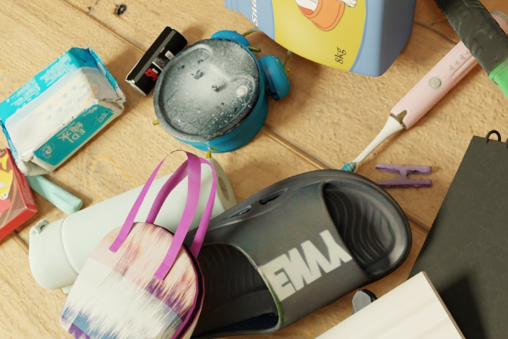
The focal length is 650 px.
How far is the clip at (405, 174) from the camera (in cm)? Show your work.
Edges: (375, 168), (431, 168)
True size across the line of sight ≈ 5.1 cm
Size in pixels = 431 - 375 = 56 px
Distance = focal length · true size / size in pixels = 650 · 5.1 / 56 = 59.2 cm
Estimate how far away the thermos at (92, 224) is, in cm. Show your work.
Edges: (29, 268), (224, 171)
True size across the line of sight ≈ 21.2 cm
Size in pixels = √((224 - 29)² + (268 - 171)²) = 218 px
Distance = focal length · true size / size in pixels = 650 · 21.2 / 218 = 63.2 cm
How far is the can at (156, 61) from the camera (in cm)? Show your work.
Edges: (179, 31), (135, 89)
True size across the line of sight ≈ 8.3 cm
Size in pixels = √((179 - 135)² + (89 - 31)²) = 73 px
Distance = focal length · true size / size in pixels = 650 · 8.3 / 73 = 73.9 cm
